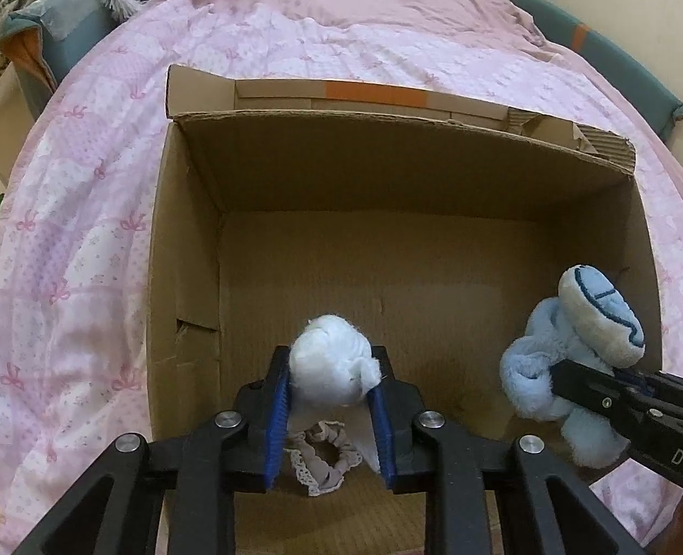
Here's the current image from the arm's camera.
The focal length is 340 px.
When you look at this picture and think about how far things are from the camera, which would you say is nearer, the point at (356, 487) or the point at (348, 215)?
The point at (356, 487)
In this image, which is closer: the open cardboard box at (182, 245) or the pink bedspread at (78, 234)?
The open cardboard box
Need depth of the light blue plush toy at (570, 349) from the camera.
139 mm
